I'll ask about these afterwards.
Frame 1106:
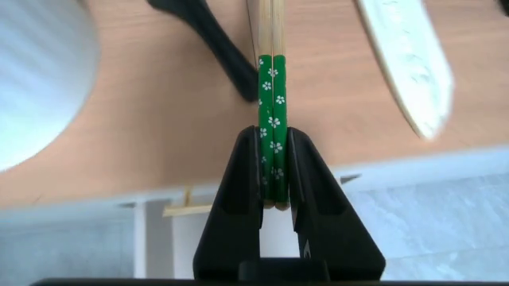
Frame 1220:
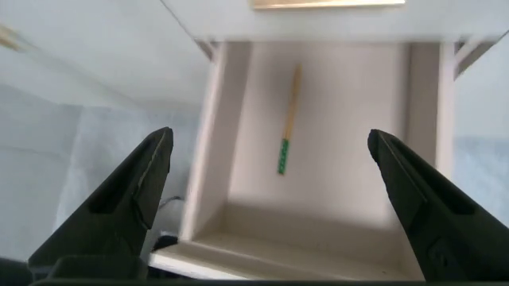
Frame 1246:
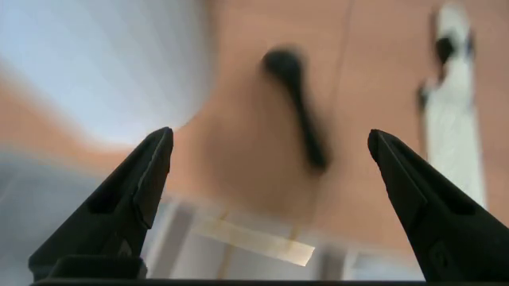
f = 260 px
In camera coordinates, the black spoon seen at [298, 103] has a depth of 10.3 inches.
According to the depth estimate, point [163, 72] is 7.5 inches from the camera.
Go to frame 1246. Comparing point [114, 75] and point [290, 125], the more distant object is point [290, 125].
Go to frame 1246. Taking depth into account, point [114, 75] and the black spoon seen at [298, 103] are 6.4 inches apart.
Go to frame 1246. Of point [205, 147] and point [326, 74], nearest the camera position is point [205, 147].
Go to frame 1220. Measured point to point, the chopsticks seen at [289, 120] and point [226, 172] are 6.5 inches apart.
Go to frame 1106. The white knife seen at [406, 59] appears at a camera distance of 7.9 inches.
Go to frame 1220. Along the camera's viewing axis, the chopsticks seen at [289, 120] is 21.4 inches out.
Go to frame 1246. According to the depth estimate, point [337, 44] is 12.1 inches from the camera.
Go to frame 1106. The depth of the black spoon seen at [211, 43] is 8.1 inches.
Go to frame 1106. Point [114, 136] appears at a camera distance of 7.7 inches.
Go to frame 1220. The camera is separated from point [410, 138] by 17.8 inches.
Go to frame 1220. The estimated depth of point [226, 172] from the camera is 20.2 inches.
